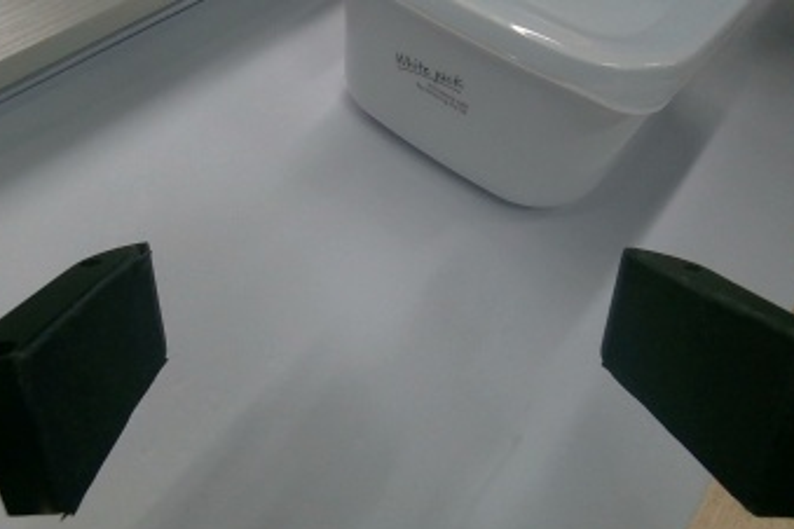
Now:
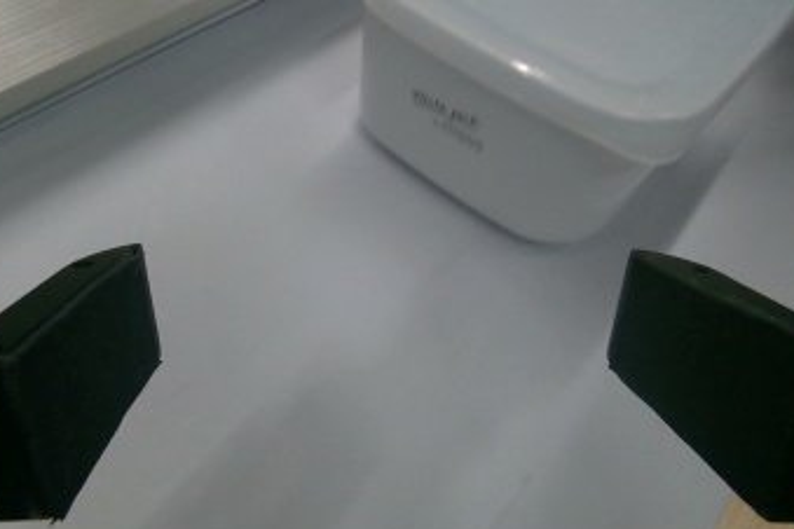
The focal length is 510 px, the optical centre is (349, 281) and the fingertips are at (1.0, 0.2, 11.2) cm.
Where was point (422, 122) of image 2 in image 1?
[408, 87]
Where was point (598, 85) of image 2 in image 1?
[583, 36]
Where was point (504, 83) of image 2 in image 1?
[488, 39]
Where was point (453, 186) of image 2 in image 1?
[442, 153]
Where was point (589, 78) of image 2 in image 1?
[573, 30]
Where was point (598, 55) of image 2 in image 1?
[583, 7]
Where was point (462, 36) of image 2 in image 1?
out of view
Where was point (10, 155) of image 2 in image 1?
out of view
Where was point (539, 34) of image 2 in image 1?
out of view
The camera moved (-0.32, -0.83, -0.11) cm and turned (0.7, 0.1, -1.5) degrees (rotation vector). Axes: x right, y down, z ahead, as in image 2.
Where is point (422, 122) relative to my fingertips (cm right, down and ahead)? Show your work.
In image 1: (408, 87)
Lens distortion: small
With the camera's turn undone = (408, 87) rotated by (-0.7, -0.1, 1.5) degrees = (412, 96)
Shift in y = 96 - 122 = -26 px
Pixels from centre = 96 - 281 = -185 px
Depth = (focal length * move down - pixels from centre * move ahead) / shift = (510 * (-0.83) - (-185) * (-0.11)) / (-26) = (-423.3 - 20.35) / (-26) = -443.65 / (-26) = 17.1 cm
Right of the camera = (x - centre x) * depth / focal length = (422 - 349) * 17.1 / 510 = 2.4 cm
Down from the camera = (y - centre y) * depth / focal length = (122 - 281) * 17.1 / 510 = -5.3 cm
Offset = (right, down, depth) - fingertips = (2.4, -5.3, 17.1) - (1.0, 0.2, 11.2) = (1.4, -5.5, 5.9) cm
Between the fingers? no
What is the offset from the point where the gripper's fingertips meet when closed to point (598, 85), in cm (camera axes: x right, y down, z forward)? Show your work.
In image 1: (583, 36)
Lens distortion: small
With the camera's turn undone = (583, 36) rotated by (-0.7, -0.1, 1.5) degrees = (587, 50)
Shift in y = 50 - 85 = -35 px
Pixels from centre = 50 - 281 = -231 px
Depth = (focal length * move down - pixels from centre * move ahead) / shift = (510 * (-0.83) - (-231) * (-0.11)) / (-35) = (-423.3 - 25.41) / (-35) = -448.71 / (-35) = 12.8 cm
Right of the camera = (x - centre x) * depth / focal length = (598 - 349) * 12.8 / 510 = 6.2 cm
Down from the camera = (y - centre y) * depth / focal length = (85 - 281) * 12.8 / 510 = -4.9 cm
Offset = (right, down, depth) - fingertips = (6.2, -4.9, 12.8) - (1.0, 0.2, 11.2) = (5.2, -5.1, 1.6) cm
Between the fingers? no
